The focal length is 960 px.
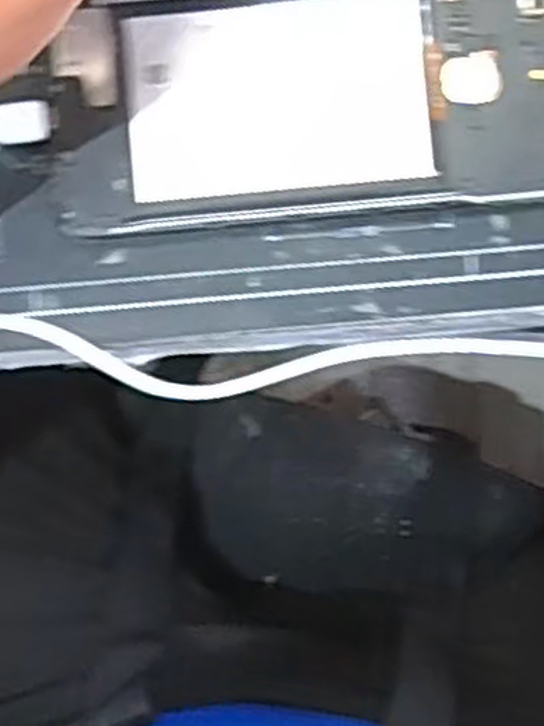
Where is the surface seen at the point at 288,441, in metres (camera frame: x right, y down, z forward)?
(0.010, 0.047, 0.583)

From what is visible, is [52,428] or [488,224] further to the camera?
[52,428]

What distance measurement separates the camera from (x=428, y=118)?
0.276 m

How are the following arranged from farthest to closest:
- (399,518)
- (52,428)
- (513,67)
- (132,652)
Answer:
(399,518), (52,428), (132,652), (513,67)

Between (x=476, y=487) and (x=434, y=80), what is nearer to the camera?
(x=434, y=80)

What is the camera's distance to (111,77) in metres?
0.277

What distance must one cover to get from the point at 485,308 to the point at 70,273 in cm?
12.4

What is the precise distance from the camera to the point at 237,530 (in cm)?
56.9

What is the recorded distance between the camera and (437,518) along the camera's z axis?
0.574 metres

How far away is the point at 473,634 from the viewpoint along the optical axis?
0.498 m

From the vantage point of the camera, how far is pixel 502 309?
0.287 meters

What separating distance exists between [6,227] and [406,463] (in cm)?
35.0

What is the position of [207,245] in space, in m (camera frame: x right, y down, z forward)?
(-0.019, -0.035, 0.283)

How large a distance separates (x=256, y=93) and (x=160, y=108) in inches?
1.13

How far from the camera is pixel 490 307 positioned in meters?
0.287

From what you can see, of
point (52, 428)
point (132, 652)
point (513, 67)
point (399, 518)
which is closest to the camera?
point (513, 67)

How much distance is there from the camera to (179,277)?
0.285m

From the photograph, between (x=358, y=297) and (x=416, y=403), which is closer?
(x=358, y=297)

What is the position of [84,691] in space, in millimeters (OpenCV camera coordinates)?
(-81, 142, 430)

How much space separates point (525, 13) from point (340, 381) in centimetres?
79.7

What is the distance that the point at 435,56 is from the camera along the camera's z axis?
0.905ft

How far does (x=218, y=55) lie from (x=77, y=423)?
28.7cm

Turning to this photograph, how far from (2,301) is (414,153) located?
12.9 cm
